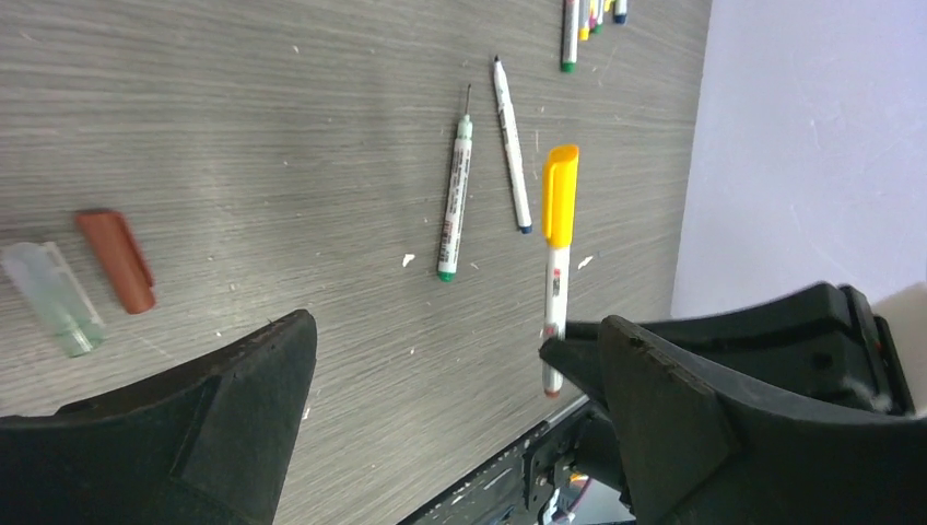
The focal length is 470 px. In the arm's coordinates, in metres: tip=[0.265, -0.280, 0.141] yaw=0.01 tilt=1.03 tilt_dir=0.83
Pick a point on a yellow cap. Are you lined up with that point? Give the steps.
Yellow cap: pixel (561, 168)
Spot straight below the gripper: (267, 270)
Error right in the picture ≈ 0.055 m
Error up in the picture ≈ 0.047 m
Picture right, in the arm's axes = (cos(yaw), sin(yaw)) = (cos(0.01), sin(0.01)) = (1.000, 0.010)
Picture up, in the arm's axes = (-sin(yaw), cos(yaw)) = (-0.010, 1.000)
Move = error right * picture right + error up * picture up = 0.055 * (1.000, 0.010) + 0.047 * (-0.010, 1.000) = (0.055, 0.048) m
New position = tip + move = (0.265, -0.280) + (0.055, 0.048) = (0.320, -0.232) m
Length of the move = sqrt(0.055^2 + 0.048^2) = 0.073 m
Lined up (within 0.02 m)? 0.073 >= 0.02, so no
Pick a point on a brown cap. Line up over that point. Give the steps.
Brown cap: pixel (104, 226)
Spot straight below the gripper: (267, 270)
Error right in the picture ≈ -0.065 m
Error up in the picture ≈ 0.027 m
Picture right, in the arm's axes = (cos(yaw), sin(yaw)) = (cos(0.01), sin(0.01)) = (1.000, 0.010)
Picture up, in the arm's axes = (-sin(yaw), cos(yaw)) = (-0.010, 1.000)
Move = error right * picture right + error up * picture up = -0.065 * (1.000, 0.010) + 0.027 * (-0.010, 1.000) = (-0.065, 0.026) m
New position = tip + move = (0.265, -0.280) + (-0.065, 0.026) = (0.200, -0.254) m
Length of the move = sqrt((-0.065)^2 + 0.026^2) = 0.070 m
Lined up already (within 0.02 m)? 0.070 >= 0.02, so no
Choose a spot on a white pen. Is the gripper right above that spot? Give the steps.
White pen: pixel (506, 112)
Spot straight below the gripper: (267, 270)
Error right in the picture ≈ 0.171 m
Error up in the picture ≈ 0.087 m
Picture right, in the arm's axes = (cos(yaw), sin(yaw)) = (cos(0.01), sin(0.01)) = (1.000, 0.010)
Picture up, in the arm's axes = (-sin(yaw), cos(yaw)) = (-0.010, 1.000)
Move = error right * picture right + error up * picture up = 0.171 * (1.000, 0.010) + 0.087 * (-0.010, 1.000) = (0.170, 0.089) m
New position = tip + move = (0.265, -0.280) + (0.170, 0.089) = (0.435, -0.191) m
Length of the move = sqrt(0.170^2 + 0.089^2) = 0.192 m
Lined up (within 0.02 m)? 0.192 >= 0.02, so no
